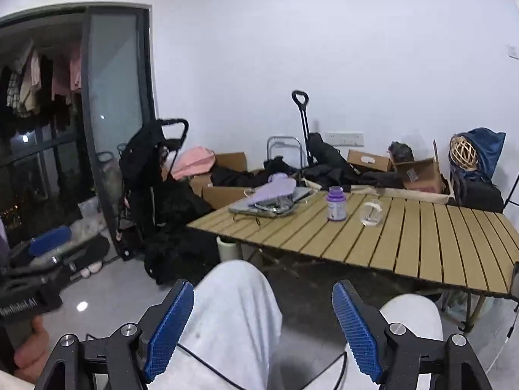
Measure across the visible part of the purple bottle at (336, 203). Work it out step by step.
Physical span: about 10.8 cm
Edge pixels: (336, 186), (337, 221)
Span in pixels = sqrt((337 - 336)^2 + (221 - 186)^2) = 35 px
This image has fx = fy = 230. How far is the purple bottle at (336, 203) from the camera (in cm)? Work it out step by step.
Distance from the camera = focal length * physical span / span in pixels = 230 * 10.8 / 35 = 71.0 cm
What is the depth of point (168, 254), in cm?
115.9
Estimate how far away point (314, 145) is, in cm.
128.9
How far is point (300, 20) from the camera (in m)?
1.164
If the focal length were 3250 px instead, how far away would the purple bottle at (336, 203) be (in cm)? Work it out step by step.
Distance from the camera = focal length * physical span / span in pixels = 3250 * 10.8 / 35 = 1002.9 cm
